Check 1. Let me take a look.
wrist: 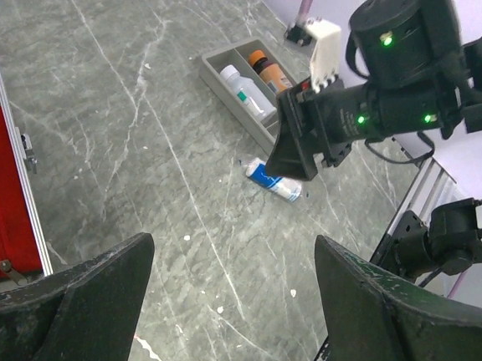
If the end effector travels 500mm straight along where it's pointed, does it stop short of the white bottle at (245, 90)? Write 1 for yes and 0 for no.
0

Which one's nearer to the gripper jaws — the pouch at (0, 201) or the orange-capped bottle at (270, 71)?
pouch

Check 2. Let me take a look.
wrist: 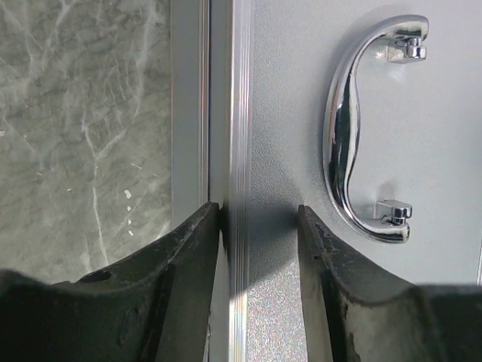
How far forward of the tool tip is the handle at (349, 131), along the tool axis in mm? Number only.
24

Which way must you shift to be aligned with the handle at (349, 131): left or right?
right

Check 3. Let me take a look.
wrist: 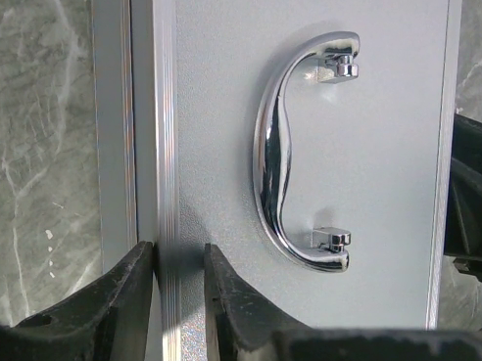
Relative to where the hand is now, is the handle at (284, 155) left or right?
right

